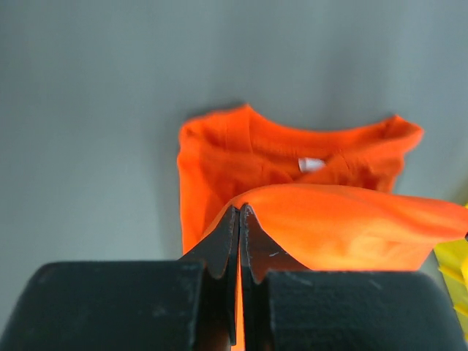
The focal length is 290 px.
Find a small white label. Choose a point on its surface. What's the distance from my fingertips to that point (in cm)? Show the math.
Where the fingertips would meet: pixel (239, 212), depth ≈ 14.9 cm
Small white label: pixel (311, 164), depth ≈ 25.8 cm
Ahead = object depth - fingertip depth = 25.8 - 14.9 = 10.9 cm
Right of the fingertips ≈ 6.5 cm
Down from the fingertips ≈ -2.9 cm
Distance = √(ahead² + right² + down²) = √(10.9² + 6.5² + (-2.9)²) = 13.0 cm
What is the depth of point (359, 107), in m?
0.275
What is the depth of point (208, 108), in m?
0.217
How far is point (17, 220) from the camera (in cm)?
18.9
